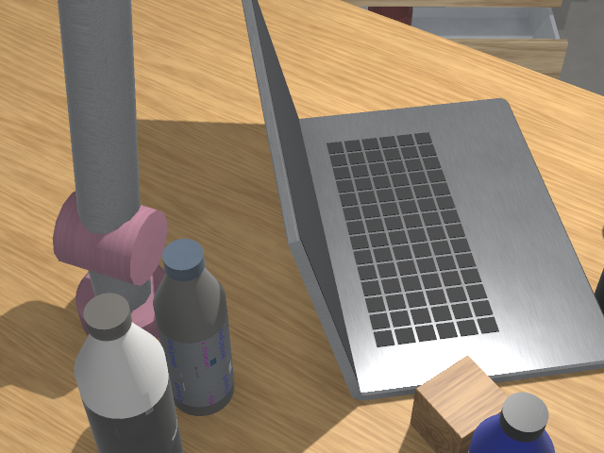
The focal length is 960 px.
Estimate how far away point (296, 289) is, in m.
0.907
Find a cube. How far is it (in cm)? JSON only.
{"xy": [455, 406], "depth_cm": 75.9}
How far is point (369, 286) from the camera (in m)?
0.892
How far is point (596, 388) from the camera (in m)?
0.834
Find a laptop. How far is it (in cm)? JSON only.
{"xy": [426, 239], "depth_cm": 93.1}
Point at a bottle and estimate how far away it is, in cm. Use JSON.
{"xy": [193, 330], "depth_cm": 72.4}
